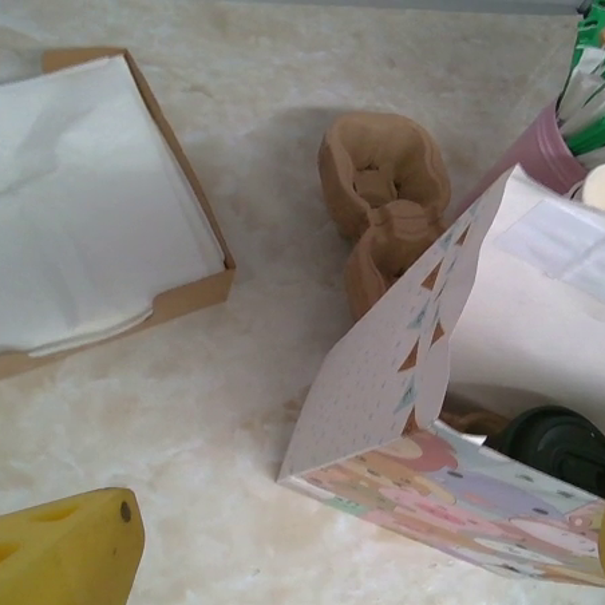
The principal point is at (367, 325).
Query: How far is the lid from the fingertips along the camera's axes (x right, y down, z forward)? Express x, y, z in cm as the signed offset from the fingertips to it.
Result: (11.3, 3.6, 23.3)
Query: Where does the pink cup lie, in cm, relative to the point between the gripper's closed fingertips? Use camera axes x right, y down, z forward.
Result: (13.9, -17.5, 32.8)
